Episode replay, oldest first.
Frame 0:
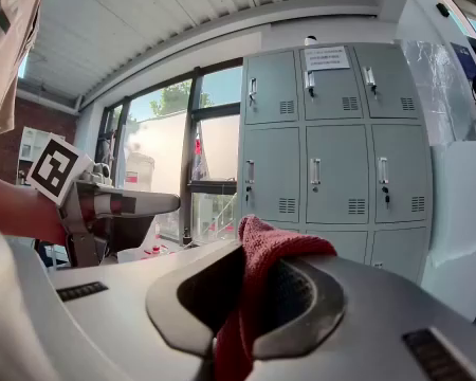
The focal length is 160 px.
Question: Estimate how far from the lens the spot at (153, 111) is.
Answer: Depth: 2.12m.

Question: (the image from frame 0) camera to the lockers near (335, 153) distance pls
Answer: Roughly 0.59m from the viewpoint.

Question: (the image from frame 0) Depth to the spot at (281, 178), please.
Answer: Close to 0.68m.

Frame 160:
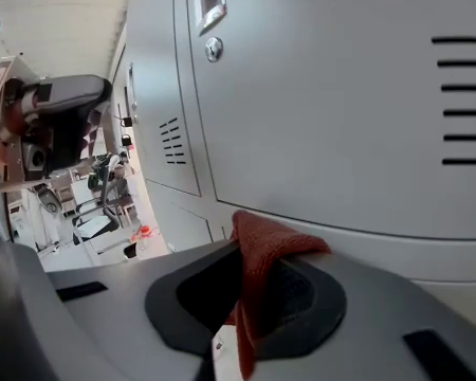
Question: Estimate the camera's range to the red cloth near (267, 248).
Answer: About 0.09m.

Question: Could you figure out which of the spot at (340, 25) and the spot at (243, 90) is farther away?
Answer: The spot at (243, 90) sits farther back.

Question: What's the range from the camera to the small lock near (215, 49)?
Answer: Its depth is about 0.10m.

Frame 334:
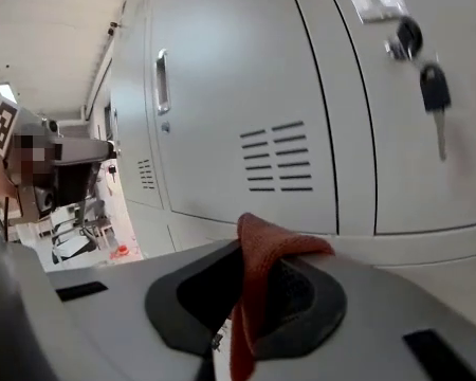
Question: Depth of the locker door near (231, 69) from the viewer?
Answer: Roughly 0.14m from the viewpoint.

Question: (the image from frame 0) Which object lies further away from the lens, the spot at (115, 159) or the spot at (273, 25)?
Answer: It's the spot at (115, 159).

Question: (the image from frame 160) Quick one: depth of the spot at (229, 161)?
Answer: The depth is 0.14m.

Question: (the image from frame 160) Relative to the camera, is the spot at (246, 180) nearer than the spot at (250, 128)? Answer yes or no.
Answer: no

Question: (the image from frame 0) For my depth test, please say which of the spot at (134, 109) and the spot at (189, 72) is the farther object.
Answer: I'd go with the spot at (134, 109).

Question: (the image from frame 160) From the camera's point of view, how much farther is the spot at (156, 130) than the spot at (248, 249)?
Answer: Roughly 0.14m.

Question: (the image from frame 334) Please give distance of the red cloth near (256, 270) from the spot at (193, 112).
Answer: I get 0.19m.

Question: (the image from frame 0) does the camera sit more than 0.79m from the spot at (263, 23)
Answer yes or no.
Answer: yes

